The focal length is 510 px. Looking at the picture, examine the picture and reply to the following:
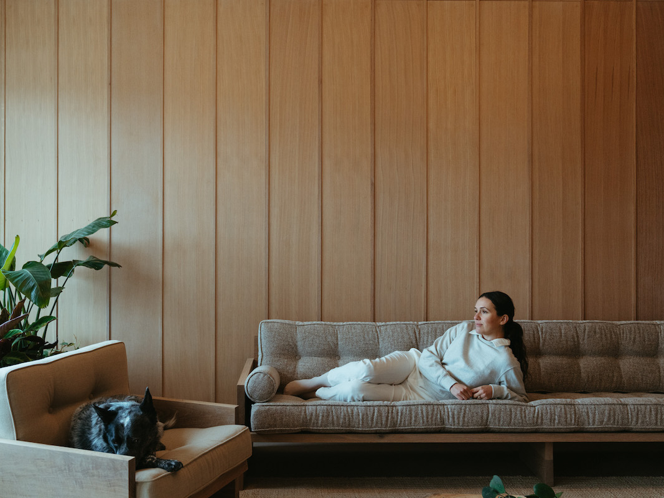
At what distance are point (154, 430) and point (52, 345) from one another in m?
1.21

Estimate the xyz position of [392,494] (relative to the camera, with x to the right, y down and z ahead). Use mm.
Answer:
(299, 1216, 2556)

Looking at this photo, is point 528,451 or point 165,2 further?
point 165,2

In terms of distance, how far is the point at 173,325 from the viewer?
3387mm

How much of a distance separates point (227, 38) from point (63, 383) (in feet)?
7.84

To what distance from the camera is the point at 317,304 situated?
340 centimetres

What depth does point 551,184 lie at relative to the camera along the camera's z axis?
3.47m

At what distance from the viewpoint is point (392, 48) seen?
3421 millimetres

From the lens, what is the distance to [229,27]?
3398 mm

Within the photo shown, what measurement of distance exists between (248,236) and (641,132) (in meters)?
2.73

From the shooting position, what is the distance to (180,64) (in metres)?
3.40

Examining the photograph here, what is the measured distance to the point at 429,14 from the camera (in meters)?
3.44

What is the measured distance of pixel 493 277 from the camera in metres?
3.44

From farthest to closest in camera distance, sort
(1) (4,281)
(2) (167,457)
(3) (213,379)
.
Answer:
(3) (213,379), (1) (4,281), (2) (167,457)

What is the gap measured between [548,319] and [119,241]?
9.49 feet

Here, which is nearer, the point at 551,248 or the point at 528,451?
the point at 528,451

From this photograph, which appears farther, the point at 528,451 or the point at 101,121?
the point at 101,121

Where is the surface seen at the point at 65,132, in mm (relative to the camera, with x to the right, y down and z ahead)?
(-1774, -773, 3401)

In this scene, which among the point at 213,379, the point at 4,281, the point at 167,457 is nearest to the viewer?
the point at 167,457

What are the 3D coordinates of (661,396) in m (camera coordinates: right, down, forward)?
(1.84, 0.83, 2.91)

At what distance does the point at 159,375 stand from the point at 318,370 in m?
1.13

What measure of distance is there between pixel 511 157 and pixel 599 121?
0.65 metres

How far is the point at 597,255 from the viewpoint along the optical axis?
137 inches
